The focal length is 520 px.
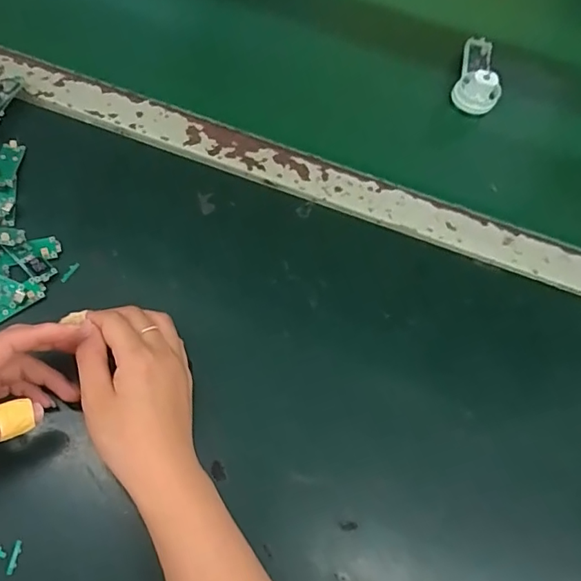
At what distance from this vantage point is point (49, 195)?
392 millimetres

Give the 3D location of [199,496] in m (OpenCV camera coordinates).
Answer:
(-0.053, 0.117, 0.286)

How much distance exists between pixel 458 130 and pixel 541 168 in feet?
0.260

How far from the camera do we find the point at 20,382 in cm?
31.5

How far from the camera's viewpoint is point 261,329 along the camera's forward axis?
41.3 cm

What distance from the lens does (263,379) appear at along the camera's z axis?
42.1 centimetres

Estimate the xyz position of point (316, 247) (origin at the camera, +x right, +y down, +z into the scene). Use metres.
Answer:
(0.016, -0.033, 0.429)

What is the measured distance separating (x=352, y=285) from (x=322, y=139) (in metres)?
0.207

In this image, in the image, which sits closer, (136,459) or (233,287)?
(136,459)

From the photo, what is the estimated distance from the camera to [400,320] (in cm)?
42.2

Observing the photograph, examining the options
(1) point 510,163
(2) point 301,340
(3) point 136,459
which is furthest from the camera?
(1) point 510,163

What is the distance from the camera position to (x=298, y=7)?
61.2 cm

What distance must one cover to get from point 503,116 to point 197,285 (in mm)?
344

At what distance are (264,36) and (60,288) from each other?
1.372ft

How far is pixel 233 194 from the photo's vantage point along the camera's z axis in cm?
43.9

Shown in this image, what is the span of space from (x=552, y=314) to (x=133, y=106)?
1.266 ft

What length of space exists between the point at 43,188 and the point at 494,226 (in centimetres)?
37.8

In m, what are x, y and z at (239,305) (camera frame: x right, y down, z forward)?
(-0.043, 0.012, 0.405)

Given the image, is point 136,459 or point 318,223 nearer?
point 136,459

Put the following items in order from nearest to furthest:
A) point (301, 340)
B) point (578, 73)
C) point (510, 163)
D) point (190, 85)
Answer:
point (301, 340) → point (510, 163) → point (578, 73) → point (190, 85)

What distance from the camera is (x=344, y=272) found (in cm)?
42.0

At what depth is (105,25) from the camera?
0.594 m
